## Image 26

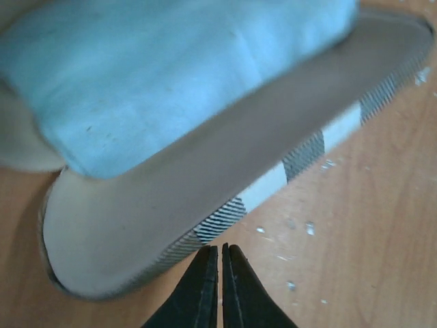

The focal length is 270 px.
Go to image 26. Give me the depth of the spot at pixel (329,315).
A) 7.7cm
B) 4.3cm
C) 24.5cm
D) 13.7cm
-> D) 13.7cm
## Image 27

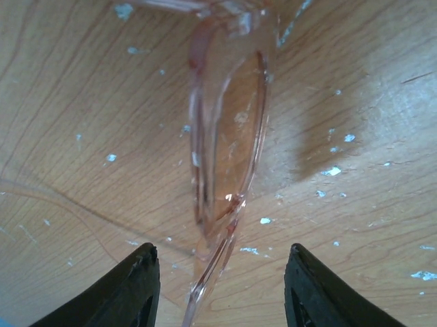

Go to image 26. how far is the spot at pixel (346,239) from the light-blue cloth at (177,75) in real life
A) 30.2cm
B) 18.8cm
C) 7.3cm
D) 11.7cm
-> D) 11.7cm
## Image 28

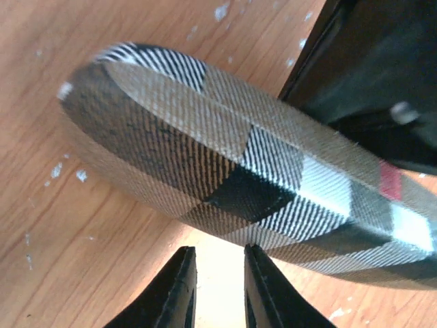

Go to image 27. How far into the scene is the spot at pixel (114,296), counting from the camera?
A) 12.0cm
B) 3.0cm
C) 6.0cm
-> C) 6.0cm
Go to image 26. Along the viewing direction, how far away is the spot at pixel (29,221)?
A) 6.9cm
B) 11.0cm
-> B) 11.0cm
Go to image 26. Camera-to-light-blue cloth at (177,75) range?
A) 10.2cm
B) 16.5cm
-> A) 10.2cm
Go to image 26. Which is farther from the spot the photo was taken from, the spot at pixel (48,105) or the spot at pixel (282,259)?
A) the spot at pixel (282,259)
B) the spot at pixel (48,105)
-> A) the spot at pixel (282,259)
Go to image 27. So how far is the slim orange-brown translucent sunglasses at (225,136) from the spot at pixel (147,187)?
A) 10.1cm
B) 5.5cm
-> B) 5.5cm
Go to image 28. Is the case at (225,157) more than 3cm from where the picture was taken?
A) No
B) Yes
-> B) Yes
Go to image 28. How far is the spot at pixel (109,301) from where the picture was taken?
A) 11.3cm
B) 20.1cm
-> A) 11.3cm
